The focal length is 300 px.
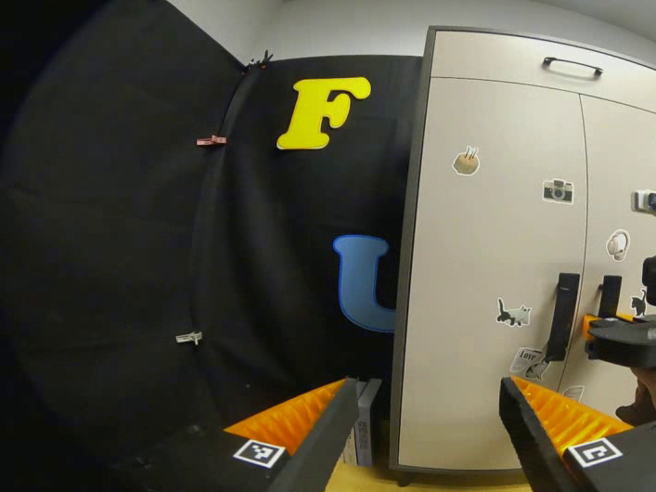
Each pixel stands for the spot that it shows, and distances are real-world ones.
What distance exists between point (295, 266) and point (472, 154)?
0.65 meters

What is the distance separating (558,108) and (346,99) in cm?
69.3

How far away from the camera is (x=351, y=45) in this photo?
2.978 feet

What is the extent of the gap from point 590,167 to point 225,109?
1080mm

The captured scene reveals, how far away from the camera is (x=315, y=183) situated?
0.89 m

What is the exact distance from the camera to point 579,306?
305mm

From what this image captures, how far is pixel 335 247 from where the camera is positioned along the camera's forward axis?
0.87 metres

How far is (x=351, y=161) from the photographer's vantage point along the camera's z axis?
85.8 cm

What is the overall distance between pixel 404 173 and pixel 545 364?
26.41 inches

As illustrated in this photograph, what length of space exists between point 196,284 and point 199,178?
0.37 m

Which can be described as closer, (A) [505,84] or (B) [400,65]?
(A) [505,84]

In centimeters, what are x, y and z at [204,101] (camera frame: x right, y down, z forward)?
(-45.7, -51.6, 82.5)

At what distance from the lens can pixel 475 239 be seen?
373mm

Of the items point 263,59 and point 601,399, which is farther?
point 263,59

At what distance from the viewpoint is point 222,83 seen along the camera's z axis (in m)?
0.87

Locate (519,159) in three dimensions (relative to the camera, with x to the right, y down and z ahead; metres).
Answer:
(0.267, -0.148, 0.346)

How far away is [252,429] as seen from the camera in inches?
3.90

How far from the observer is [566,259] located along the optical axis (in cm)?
31.7

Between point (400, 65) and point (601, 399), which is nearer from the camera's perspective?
point (601, 399)

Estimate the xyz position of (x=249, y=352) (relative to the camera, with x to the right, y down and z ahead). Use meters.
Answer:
(-0.291, 0.393, 0.933)

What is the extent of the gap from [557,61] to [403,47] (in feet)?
2.38
